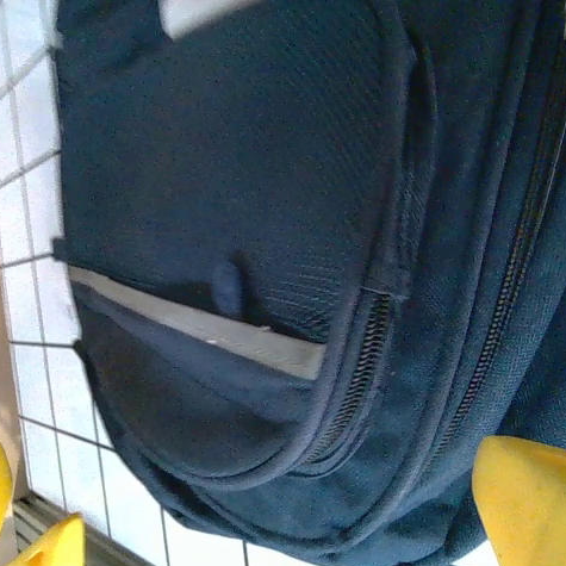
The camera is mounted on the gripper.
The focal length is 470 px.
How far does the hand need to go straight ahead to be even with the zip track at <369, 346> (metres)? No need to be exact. Roughly 0.03 metres ahead of the tips.
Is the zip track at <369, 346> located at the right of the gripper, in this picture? Yes
